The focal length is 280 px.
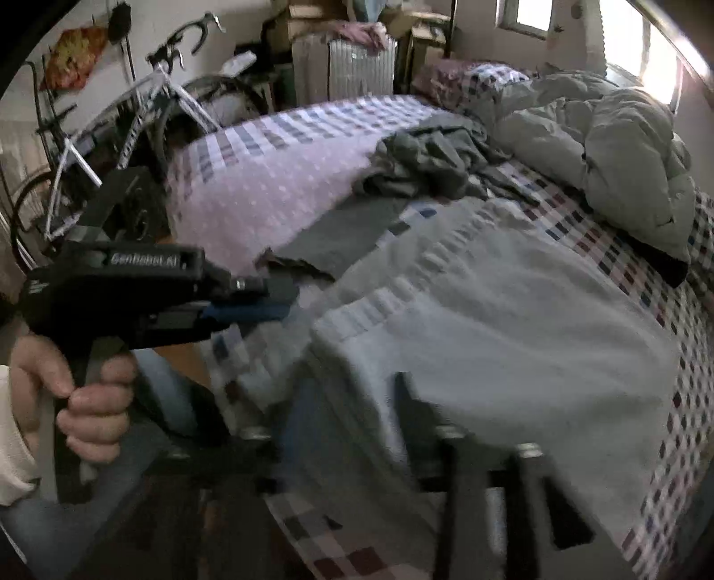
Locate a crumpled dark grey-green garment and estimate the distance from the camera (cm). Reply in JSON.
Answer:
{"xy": [429, 161], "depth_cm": 29.8}

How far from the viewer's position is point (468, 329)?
7.15 inches

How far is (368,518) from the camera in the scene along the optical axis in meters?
0.14

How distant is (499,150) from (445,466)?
2.084ft

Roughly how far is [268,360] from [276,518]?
0.495ft

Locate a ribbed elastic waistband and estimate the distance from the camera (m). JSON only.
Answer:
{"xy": [429, 259], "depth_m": 0.211}

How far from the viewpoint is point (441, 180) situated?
0.31 m

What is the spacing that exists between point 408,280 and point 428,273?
0.056 feet

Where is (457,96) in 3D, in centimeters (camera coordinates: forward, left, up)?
(63.7, -33.6, 68.4)

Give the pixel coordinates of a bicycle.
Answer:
(134, 112)

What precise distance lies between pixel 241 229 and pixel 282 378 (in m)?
0.21

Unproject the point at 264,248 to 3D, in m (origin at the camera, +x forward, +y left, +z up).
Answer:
(0.284, 0.095, 0.067)

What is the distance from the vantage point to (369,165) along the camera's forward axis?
1.194 ft

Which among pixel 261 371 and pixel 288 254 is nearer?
pixel 261 371

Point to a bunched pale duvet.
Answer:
(625, 147)

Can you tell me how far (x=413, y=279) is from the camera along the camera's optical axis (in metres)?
0.21

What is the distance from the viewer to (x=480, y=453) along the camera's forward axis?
2.46 inches

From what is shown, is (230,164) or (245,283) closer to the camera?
(245,283)

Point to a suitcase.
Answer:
(362,67)

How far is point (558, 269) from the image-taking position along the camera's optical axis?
0.19m

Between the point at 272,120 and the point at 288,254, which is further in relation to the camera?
the point at 272,120

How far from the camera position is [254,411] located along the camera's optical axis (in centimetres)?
23.4

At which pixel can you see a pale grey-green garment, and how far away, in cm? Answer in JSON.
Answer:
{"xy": [513, 321], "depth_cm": 18.1}
